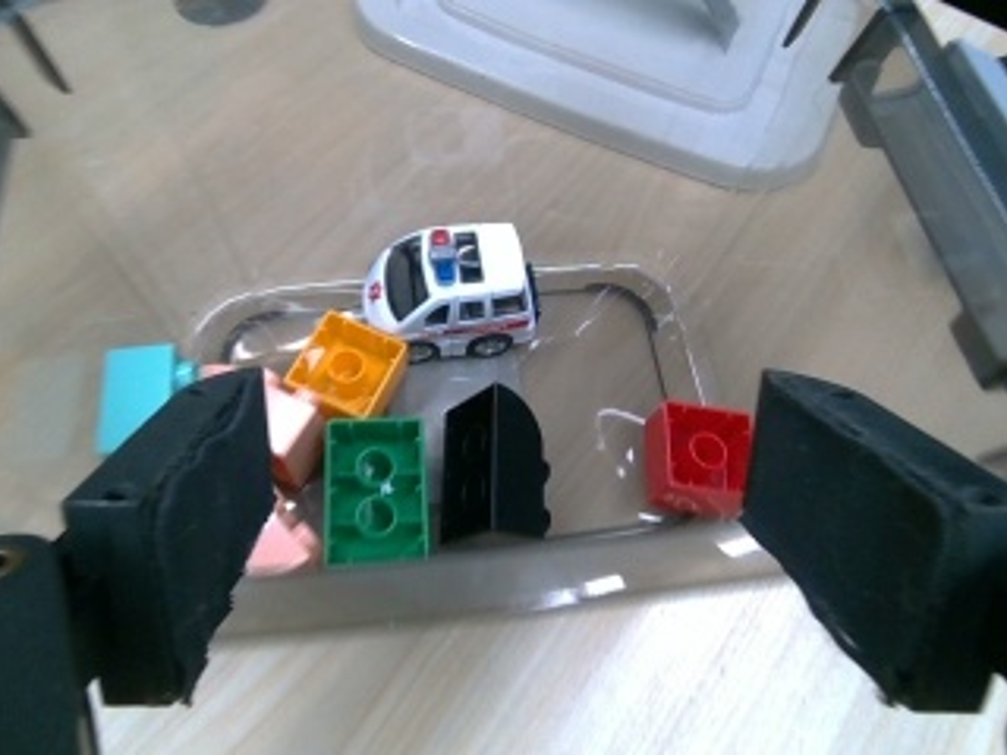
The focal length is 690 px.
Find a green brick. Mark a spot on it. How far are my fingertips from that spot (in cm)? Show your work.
Where the fingertips would meet: pixel (507, 423), depth ≈ 11.4 cm
Green brick: pixel (376, 489), depth ≈ 21.7 cm
Ahead = object depth − fingertip depth = 21.7 − 11.4 = 10.3 cm
Right of the fingertips ≈ -3.3 cm
Down from the fingertips ≈ 2.8 cm
Distance = √(ahead² + right² + down²) = √(10.3² + (-3.3)² + 2.8²) = 11.2 cm
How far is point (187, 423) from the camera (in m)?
0.08
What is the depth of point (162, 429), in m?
0.08
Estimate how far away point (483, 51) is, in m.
0.34
